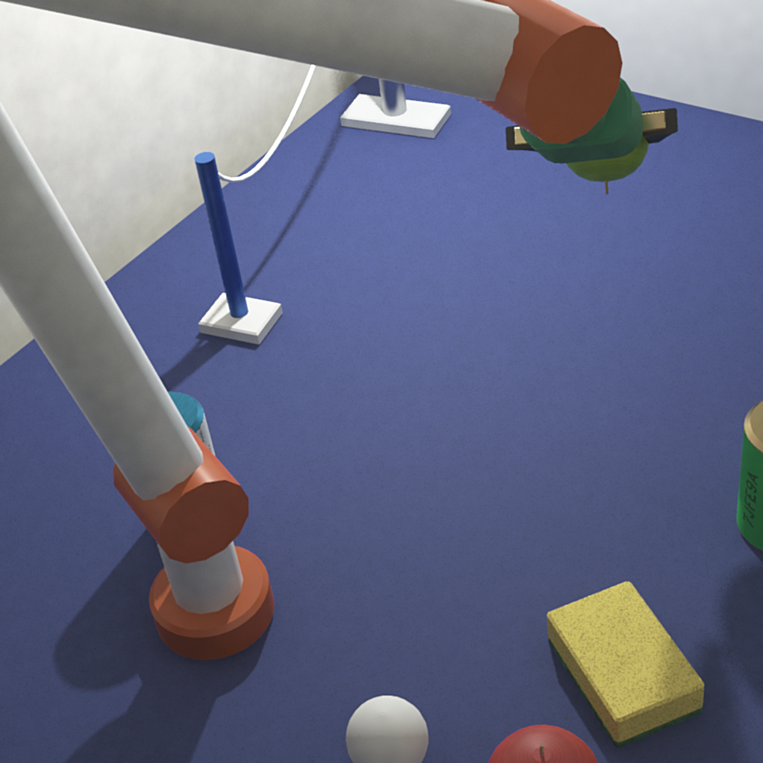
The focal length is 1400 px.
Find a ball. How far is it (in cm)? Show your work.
Location: (387, 732)
Opposite edges: (347, 729), (426, 729)
Apparent size = 426 - 347 = 79 px
Physical size ~ 5.4 cm
Depth = focal length * physical size / apparent size = 1400 * 5.4 / 79 = 95.7 cm
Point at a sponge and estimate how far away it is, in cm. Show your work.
Location: (625, 664)
Opposite edges: (585, 598), (667, 727)
Apparent size = sqrt((667 - 585)**2 + (727 - 598)**2) = 153 px
Physical size ~ 10.9 cm
Depth = focal length * physical size / apparent size = 1400 * 10.9 / 153 = 99.7 cm
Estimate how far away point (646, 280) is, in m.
1.36
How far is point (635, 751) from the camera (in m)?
0.97
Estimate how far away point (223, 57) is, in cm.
157.2
